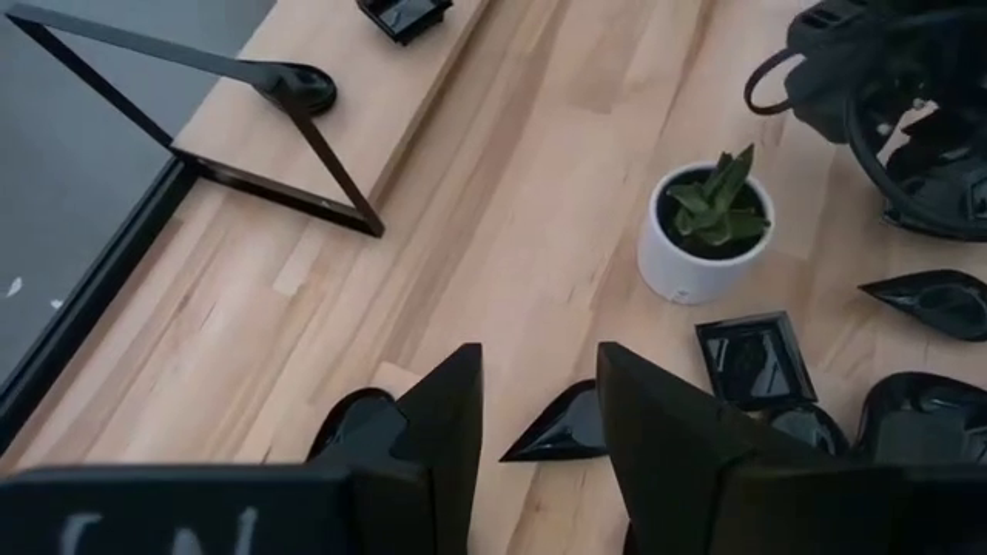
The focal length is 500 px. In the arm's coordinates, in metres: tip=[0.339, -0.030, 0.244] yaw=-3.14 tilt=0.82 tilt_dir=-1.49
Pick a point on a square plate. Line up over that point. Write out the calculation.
Square plate: at (747, 350)
Where the gripper would land: (547, 479)
Offset right in the image ≈ 0.140 m
Offset up in the image ≈ 0.079 m
Image right, in the arm's axes = (cos(yaw), sin(yaw)) = (cos(-3.14), sin(-3.14)) = (-1.000, -0.002)
Image up, in the arm's axes = (-sin(yaw), cos(yaw)) = (0.002, -1.000)
Move = offset right * image right + offset up * image up = 0.140 * (-1.000, -0.002) + 0.079 * (0.002, -1.000) = (-0.140, -0.079) m
Target = tip + move = (0.339, -0.030) + (-0.140, -0.079) = (0.199, -0.109) m
Distance to move = sqrt((-0.140)^2 + (-0.079)^2) = 0.161 m
Lined up already (within 0.02 m)? 0.161 >= 0.02, so no
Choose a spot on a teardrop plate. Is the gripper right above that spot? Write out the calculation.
Teardrop plate: at (559, 435)
Where the gripper would land: (547, 479)
Offset right in the image ≈ 0.008 m
Offset up in the image ≈ 0.025 m
Image right, in the arm's axes = (cos(yaw), sin(yaw)) = (cos(-3.14), sin(-3.14)) = (-1.000, -0.002)
Image up, in the arm's axes = (-sin(yaw), cos(yaw)) = (0.002, -1.000)
Move = offset right * image right + offset up * image up = 0.008 * (-1.000, -0.002) + 0.025 * (0.002, -1.000) = (-0.008, -0.025) m
Target = tip + move = (0.339, -0.030) + (-0.008, -0.025) = (0.331, -0.055) m
Distance to move = sqrt((-0.008)^2 + (-0.025)^2) = 0.026 m
Lined up (within 0.02 m)? 0.026 >= 0.02, so no
